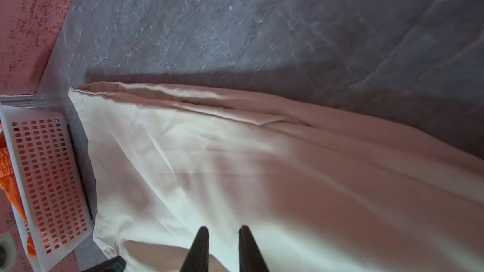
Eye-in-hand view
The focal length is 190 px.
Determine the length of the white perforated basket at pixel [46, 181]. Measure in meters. 0.295
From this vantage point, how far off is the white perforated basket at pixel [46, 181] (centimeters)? 40.0
